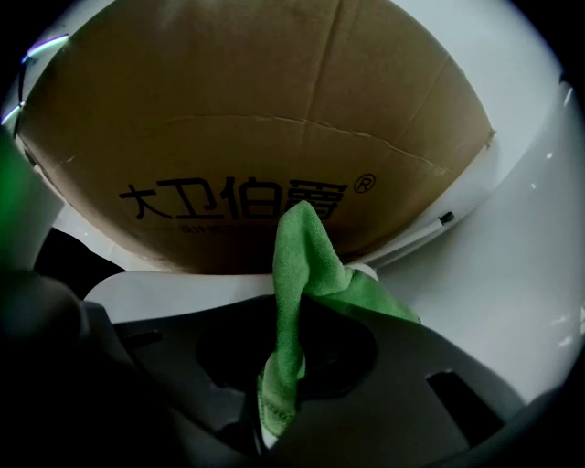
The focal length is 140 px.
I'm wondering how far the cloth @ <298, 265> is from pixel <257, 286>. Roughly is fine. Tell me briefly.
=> It's about 5 cm.
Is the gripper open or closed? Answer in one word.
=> Closed
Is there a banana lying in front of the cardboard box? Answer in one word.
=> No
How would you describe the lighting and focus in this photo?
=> Dim with dark edges, slightly soft focus
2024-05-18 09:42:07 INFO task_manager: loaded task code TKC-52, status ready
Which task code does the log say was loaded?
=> The log says task code TKC-52 was loaded.
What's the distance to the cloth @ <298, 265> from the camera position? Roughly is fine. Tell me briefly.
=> Approximately 10 cm.
